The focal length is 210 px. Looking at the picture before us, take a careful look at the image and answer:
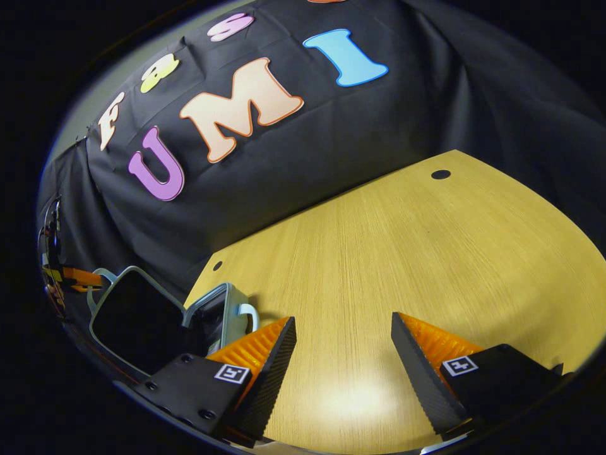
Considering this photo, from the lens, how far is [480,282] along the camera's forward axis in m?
0.198

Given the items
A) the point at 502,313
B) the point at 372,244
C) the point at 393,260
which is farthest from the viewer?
the point at 372,244

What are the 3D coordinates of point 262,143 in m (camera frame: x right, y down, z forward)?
(-0.132, -0.290, 0.567)

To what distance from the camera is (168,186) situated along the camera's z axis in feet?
2.077

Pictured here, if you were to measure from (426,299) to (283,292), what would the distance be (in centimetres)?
29.9

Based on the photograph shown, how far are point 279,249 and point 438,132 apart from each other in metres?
0.675

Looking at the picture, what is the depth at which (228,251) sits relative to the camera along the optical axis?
0.754m

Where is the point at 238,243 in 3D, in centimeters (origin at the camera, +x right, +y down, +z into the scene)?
(-25.5, 6.9, 76.6)

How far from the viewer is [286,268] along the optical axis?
0.497 metres

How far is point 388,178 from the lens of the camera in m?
0.586

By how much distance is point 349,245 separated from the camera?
443mm

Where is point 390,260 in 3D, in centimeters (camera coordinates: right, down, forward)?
(16.0, 7.0, 34.6)

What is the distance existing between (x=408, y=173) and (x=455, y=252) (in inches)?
14.83

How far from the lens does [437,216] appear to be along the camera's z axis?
35.8 centimetres

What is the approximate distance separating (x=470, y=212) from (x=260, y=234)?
2.128ft

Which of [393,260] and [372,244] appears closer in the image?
[393,260]

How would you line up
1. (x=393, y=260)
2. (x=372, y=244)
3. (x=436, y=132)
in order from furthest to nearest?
(x=436, y=132) > (x=372, y=244) > (x=393, y=260)

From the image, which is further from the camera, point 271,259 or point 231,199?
point 231,199

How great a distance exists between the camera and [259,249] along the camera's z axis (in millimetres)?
643

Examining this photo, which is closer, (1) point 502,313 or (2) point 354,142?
(1) point 502,313

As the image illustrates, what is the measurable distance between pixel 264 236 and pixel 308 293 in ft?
1.183

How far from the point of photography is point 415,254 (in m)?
0.321

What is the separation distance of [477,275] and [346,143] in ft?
1.716
